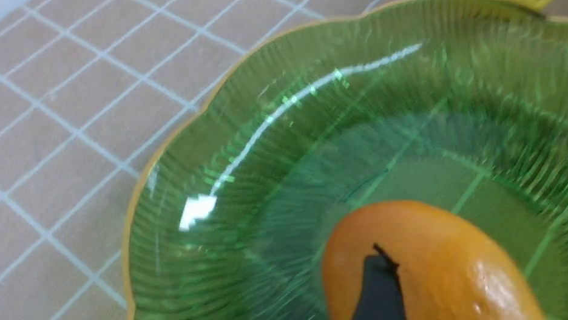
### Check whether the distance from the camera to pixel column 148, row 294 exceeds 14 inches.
No

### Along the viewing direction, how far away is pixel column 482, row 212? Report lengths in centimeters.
I'd estimate 25.2 centimeters.

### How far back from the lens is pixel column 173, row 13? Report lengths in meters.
Close to 0.394 meters.

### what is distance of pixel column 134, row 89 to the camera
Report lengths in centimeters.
35.0 centimeters or so.

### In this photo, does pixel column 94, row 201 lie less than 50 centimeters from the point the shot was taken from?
Yes

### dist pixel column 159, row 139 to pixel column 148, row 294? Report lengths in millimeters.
Roughly 121 millimeters in a straight line.

